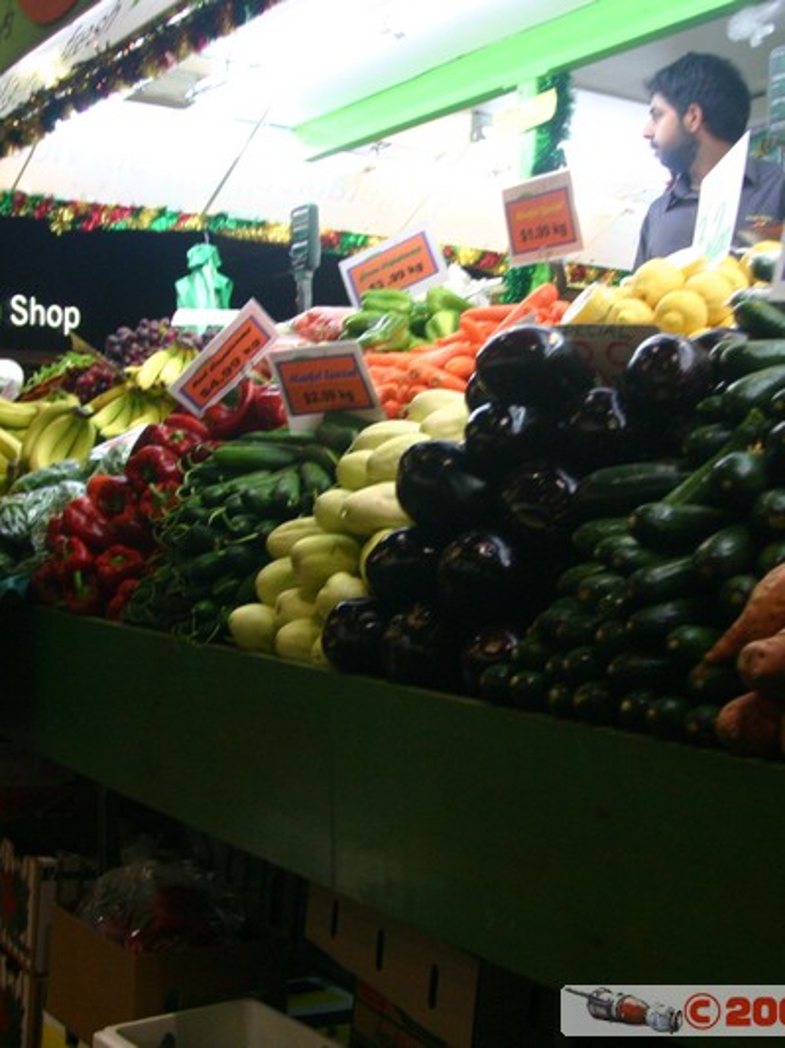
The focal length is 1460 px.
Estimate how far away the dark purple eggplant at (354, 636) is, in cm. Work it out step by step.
Opposite edges: (359, 597), (359, 675)
Actual size ≈ 10.0 cm
Apparent size = 675 − 597 = 78 px
Depth = focal length × actual size / apparent size = 1460 × 10.0 / 78 = 187.2 cm
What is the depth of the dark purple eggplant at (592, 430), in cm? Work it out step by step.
Opposite edges: (595, 386), (595, 469)
Actual size ≈ 10.0 cm
Apparent size = 469 − 386 = 83 px
Depth = focal length × actual size / apparent size = 1460 × 10.0 / 83 = 175.9 cm
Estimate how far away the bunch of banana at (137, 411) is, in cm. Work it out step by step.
Opposite edges: (92, 420), (167, 392)
Actual size ≈ 22.0 cm
Apparent size = √((167 − 92)² + (420 − 392)²) = 80 px
Depth = focal length × actual size / apparent size = 1460 × 22.0 / 80 = 401.5 cm
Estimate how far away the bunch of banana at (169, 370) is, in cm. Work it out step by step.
Opposite edges: (144, 390), (194, 347)
Actual size ≈ 17.9 cm
Apparent size = √((194 − 144)² + (390 − 347)²) = 66 px
Depth = focal length × actual size / apparent size = 1460 × 17.9 / 66 = 396.0 cm
